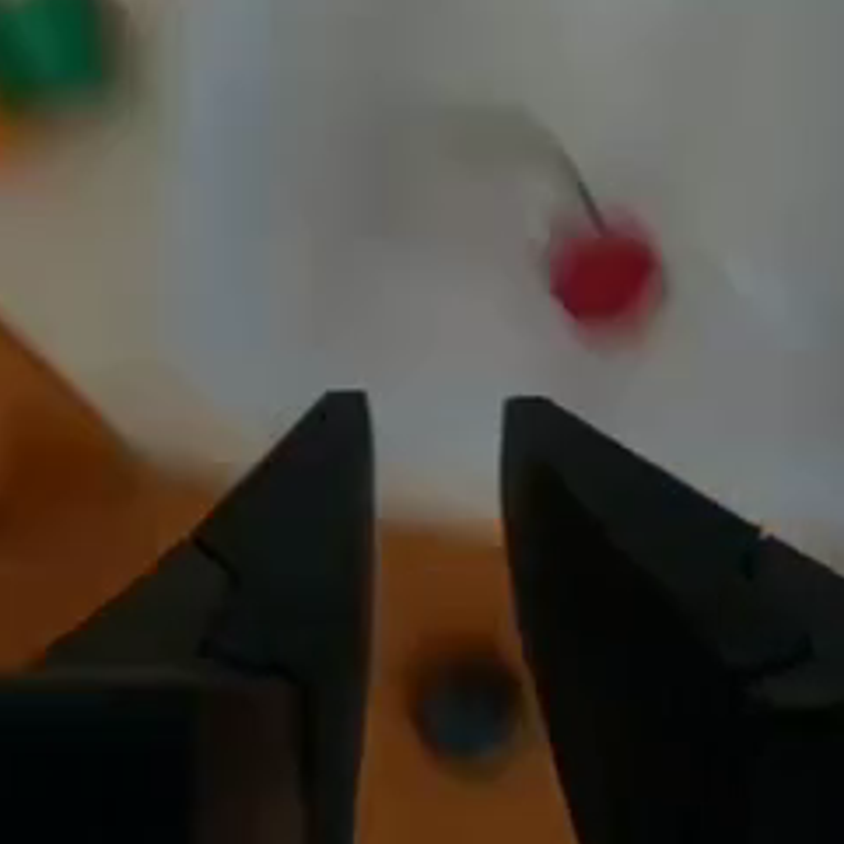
- please estimate depth for the small red cherry at [611, 274]
Round it. Tell me briefly.
- 25 cm from the camera.
